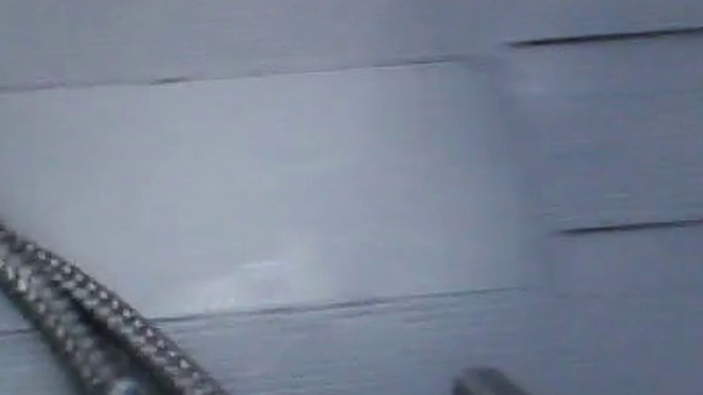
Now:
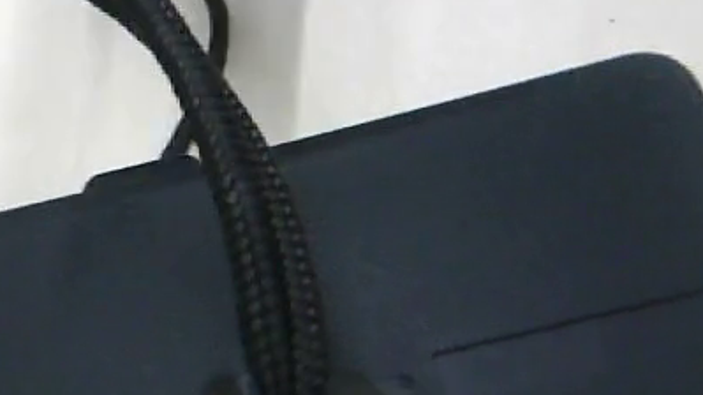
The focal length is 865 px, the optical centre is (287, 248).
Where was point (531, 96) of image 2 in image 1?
out of view
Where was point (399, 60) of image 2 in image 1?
out of view
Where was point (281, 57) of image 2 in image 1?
out of view
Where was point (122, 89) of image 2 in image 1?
out of view
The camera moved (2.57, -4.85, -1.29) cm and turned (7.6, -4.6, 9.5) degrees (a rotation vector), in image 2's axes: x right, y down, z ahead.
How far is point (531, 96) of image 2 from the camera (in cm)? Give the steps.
Same point in image 1: out of view, so can't triangulate
Estimated depth ~ 20.1 cm
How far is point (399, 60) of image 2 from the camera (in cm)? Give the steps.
Same point in image 1: out of view, so can't triangulate
Estimated depth ~ 29.1 cm
